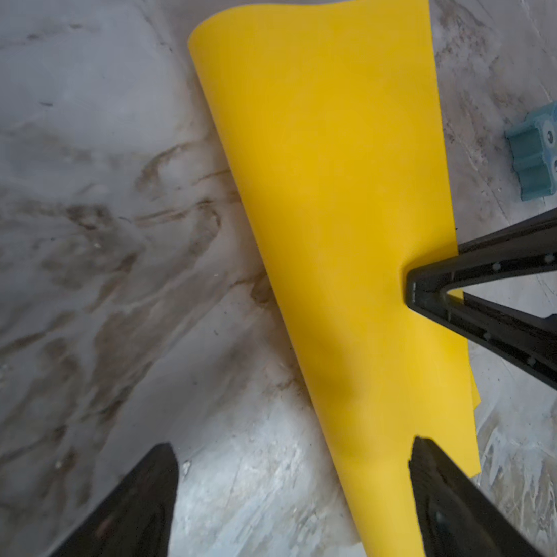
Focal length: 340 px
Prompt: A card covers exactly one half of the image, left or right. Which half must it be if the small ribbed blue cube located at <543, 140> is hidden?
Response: Right

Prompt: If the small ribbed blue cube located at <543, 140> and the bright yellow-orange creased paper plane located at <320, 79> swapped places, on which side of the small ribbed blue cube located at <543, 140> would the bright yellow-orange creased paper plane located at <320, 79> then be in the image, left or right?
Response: Right

